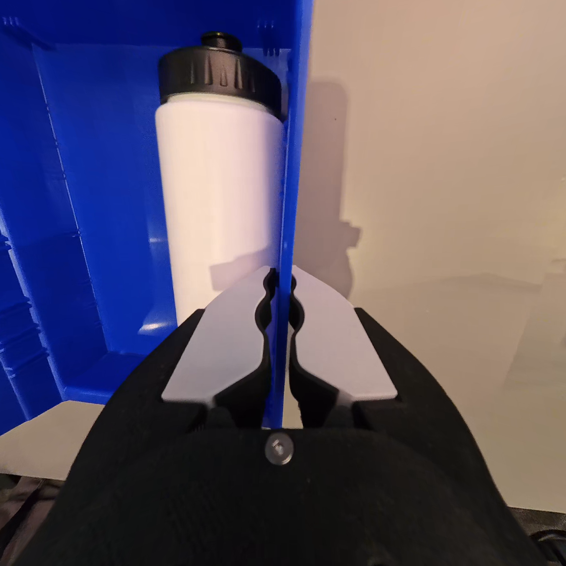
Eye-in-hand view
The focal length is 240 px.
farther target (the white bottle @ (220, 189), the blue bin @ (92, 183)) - The blue bin.
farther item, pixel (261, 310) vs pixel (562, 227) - Pixel (562, 227).
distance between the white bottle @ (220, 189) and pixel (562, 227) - 24.2 centimeters.
